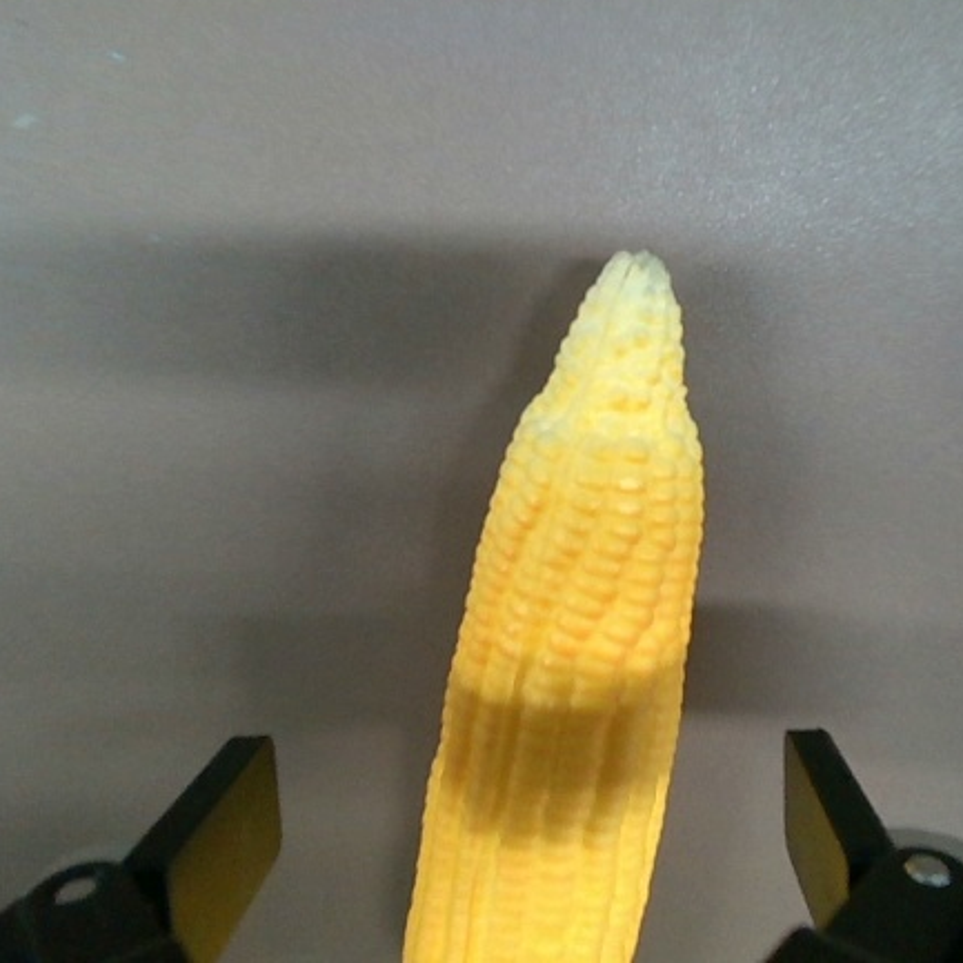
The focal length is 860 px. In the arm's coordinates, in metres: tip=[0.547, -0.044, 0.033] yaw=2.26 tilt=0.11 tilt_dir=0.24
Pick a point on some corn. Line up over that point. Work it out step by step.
Corn: at (548, 786)
Where the gripper would land: (533, 746)
Offset right in the image ≈ 0.005 m
Offset up in the image ≈ 0.005 m (measured parallel to the ground, though from here the point appears below the landing spot)
Image right, in the arm's axes = (cos(yaw), sin(yaw)) = (cos(2.26), sin(2.26)) = (-0.636, 0.772)
Image up, in the arm's axes = (-sin(yaw), cos(yaw)) = (-0.772, -0.636)
Move = offset right × image right + offset up × image up = 0.005 × (-0.636, 0.772) + 0.005 × (-0.772, -0.636) = (-0.007, 0.001) m
Goal = tip + move = (0.547, -0.044) + (-0.007, 0.001) = (0.540, -0.043) m
Distance to move = √((-0.007)² + 0.001²) = 0.007 m
Lined up already (within 0.02 m)? 0.007 < 0.02, so yes
